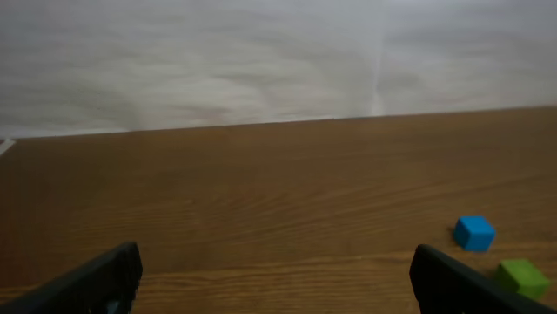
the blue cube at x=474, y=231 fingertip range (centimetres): 31.0
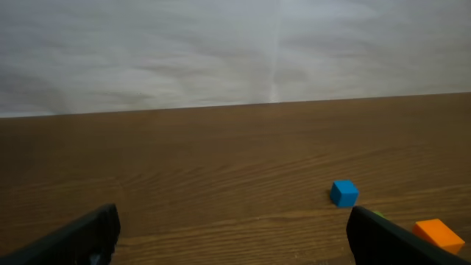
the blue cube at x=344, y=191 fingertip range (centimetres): 29.6
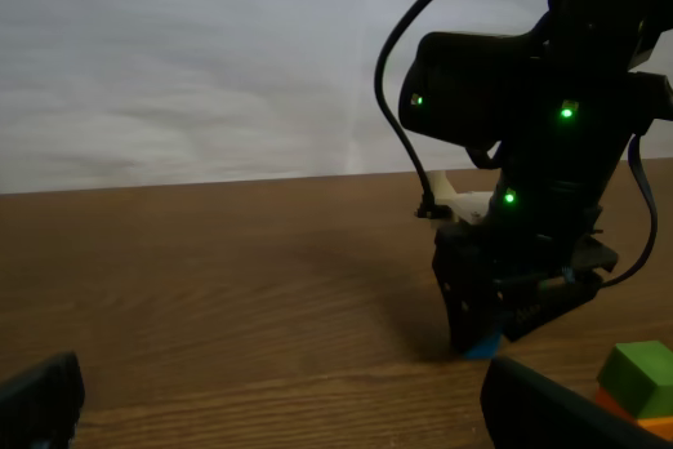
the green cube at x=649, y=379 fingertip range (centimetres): 22.5
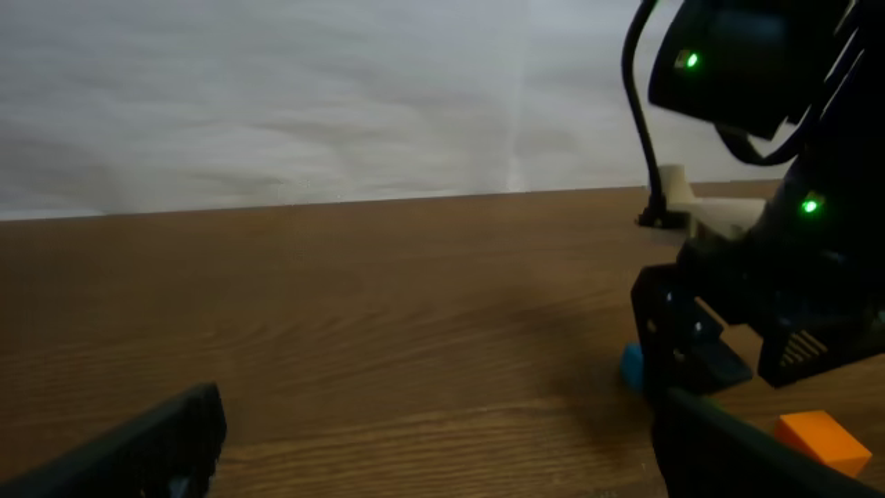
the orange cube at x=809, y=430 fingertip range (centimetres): 23.6
